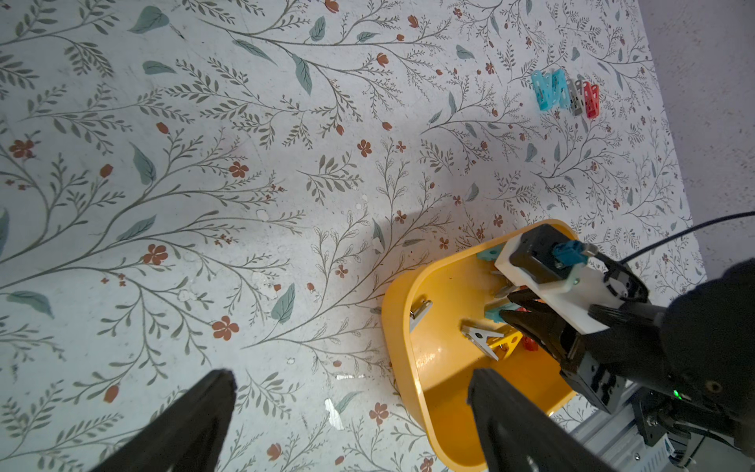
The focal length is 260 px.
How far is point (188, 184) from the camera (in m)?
0.220
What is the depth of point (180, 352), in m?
0.207
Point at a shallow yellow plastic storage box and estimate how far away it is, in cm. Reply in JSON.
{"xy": [436, 358], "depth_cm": 28.3}
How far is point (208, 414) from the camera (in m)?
0.074
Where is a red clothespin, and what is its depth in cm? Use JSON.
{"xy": [591, 89], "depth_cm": 44.2}
